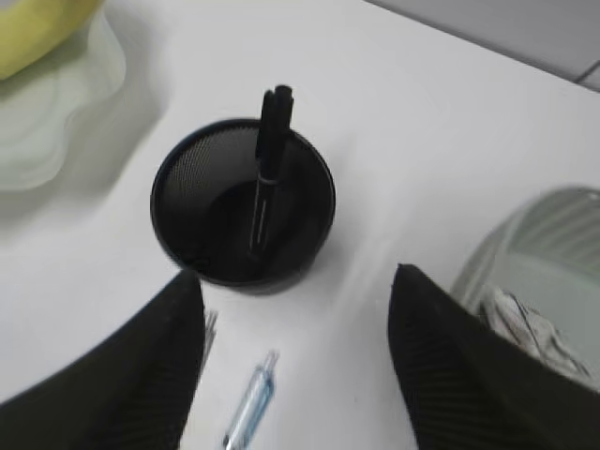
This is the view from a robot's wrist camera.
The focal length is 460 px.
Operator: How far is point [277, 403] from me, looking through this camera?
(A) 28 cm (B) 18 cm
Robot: A
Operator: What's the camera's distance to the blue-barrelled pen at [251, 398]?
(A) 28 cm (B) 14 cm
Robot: A
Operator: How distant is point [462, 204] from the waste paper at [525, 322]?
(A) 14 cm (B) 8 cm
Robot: B
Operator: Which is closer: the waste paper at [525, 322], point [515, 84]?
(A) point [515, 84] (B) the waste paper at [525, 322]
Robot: B
